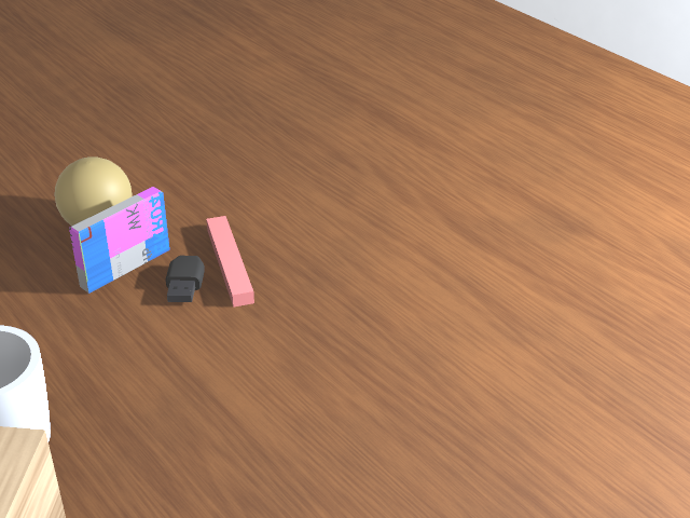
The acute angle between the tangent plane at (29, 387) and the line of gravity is 1 degree.
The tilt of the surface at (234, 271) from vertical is 90 degrees.
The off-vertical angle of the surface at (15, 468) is 90 degrees.
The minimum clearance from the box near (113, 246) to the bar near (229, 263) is 2.2 cm.
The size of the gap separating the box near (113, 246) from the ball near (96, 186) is 1.8 cm.
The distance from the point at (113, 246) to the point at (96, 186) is 3.8 cm.
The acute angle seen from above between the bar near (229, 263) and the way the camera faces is 17 degrees.
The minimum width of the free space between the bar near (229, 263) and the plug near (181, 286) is 0.9 cm.
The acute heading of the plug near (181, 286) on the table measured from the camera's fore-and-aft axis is 1 degree.
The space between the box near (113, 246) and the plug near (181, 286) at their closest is 1.4 cm.
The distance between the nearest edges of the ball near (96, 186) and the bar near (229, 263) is 4.1 cm.
